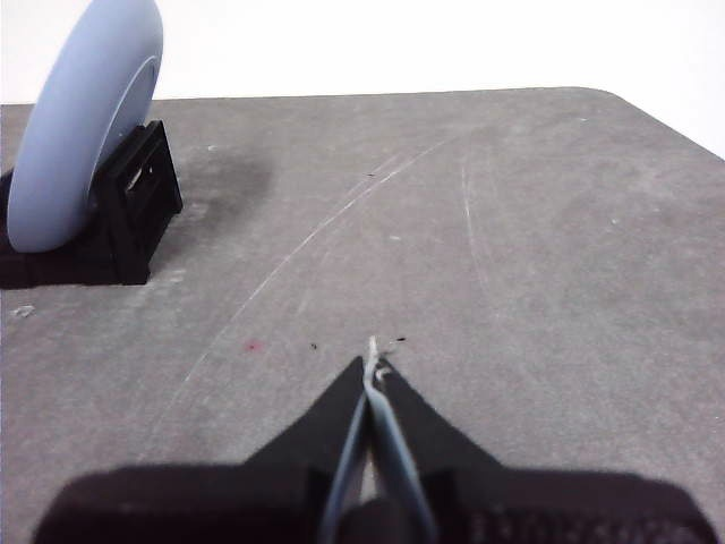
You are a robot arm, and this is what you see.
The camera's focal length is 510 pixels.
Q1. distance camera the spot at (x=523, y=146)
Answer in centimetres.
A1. 57.0

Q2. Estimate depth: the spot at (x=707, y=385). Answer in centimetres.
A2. 28.0

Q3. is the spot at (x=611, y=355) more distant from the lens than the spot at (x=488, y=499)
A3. Yes

